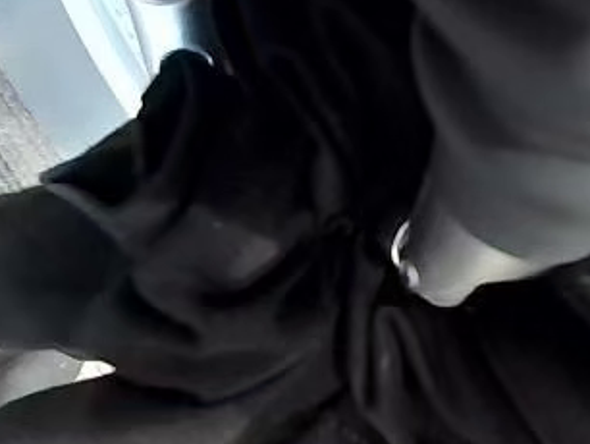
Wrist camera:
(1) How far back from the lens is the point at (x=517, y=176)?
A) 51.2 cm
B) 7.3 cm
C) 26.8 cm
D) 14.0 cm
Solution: B
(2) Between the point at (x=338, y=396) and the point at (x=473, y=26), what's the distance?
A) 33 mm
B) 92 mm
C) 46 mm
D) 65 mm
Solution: B
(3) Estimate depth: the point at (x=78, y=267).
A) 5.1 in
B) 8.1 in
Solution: A
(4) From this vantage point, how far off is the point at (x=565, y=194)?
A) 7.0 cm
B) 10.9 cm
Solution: A
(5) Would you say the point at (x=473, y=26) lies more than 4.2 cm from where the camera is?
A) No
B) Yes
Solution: B
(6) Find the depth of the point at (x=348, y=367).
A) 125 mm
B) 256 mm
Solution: A
